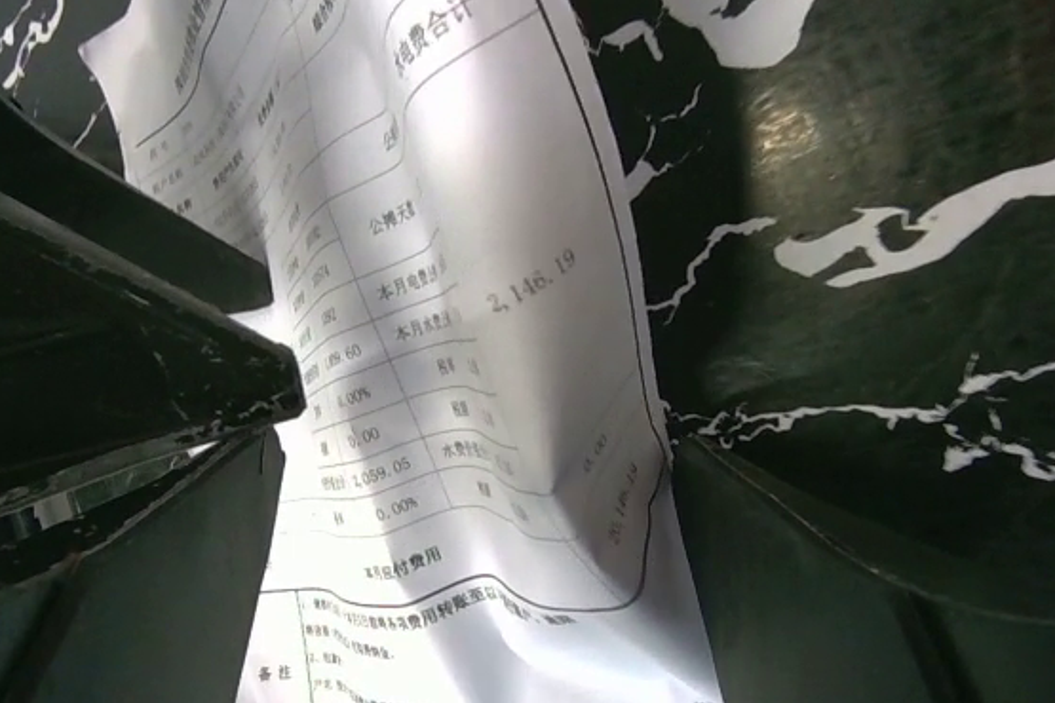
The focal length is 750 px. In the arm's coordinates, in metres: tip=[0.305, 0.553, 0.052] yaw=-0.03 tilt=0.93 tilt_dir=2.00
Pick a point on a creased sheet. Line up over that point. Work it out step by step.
Creased sheet: at (470, 462)
Where the gripper would land: (494, 441)
Offset right in the image ≈ -0.008 m
Offset up in the image ≈ -0.006 m
Image right, in the arm's axes = (cos(yaw), sin(yaw)) = (cos(-0.03), sin(-0.03)) = (1.000, -0.030)
Image up, in the arm's axes = (-sin(yaw), cos(yaw)) = (0.030, 1.000)
Move = offset right * image right + offset up * image up = -0.008 * (1.000, -0.030) + (-0.006) * (0.030, 1.000) = (-0.008, -0.006) m
Goal = tip + move = (0.305, 0.553) + (-0.008, -0.006) = (0.297, 0.547) m
Length of the move = sqrt((-0.008)^2 + (-0.006)^2) = 0.010 m
Lined up to begin with (within 0.02 m)? 0.010 < 0.02, so yes
